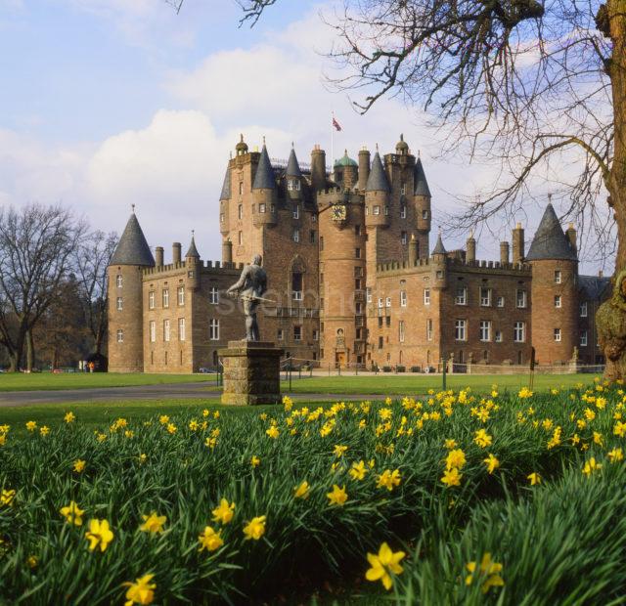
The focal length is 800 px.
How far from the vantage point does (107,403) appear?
809 inches

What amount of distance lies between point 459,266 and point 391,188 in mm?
12478

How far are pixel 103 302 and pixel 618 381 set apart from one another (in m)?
70.6

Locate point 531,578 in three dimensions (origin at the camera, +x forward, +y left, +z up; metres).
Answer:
(3.45, -0.94, -1.18)

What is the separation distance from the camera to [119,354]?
74.6 meters

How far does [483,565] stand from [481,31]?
40.6ft

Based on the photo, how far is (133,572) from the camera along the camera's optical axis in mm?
3744

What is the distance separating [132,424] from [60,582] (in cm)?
626

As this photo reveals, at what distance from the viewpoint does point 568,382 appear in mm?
36188

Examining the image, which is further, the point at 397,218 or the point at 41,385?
the point at 397,218

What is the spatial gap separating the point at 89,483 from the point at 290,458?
1543 millimetres

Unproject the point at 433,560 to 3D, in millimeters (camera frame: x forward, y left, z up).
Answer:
(3648, -548, -1169)

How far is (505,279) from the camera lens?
71375 mm

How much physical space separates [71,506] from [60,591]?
0.80 meters

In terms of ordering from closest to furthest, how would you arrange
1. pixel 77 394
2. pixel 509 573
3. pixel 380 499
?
1. pixel 509 573
2. pixel 380 499
3. pixel 77 394

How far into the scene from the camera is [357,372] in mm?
64062

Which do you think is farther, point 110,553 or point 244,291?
point 244,291

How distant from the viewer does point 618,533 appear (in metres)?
4.41

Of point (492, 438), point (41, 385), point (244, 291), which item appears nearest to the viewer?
point (492, 438)

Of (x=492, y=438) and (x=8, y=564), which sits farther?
(x=492, y=438)

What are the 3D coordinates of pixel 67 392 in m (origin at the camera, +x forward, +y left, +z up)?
(28.50, 8.68, -3.17)

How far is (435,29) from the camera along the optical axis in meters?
13.2

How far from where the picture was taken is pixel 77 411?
1667 cm
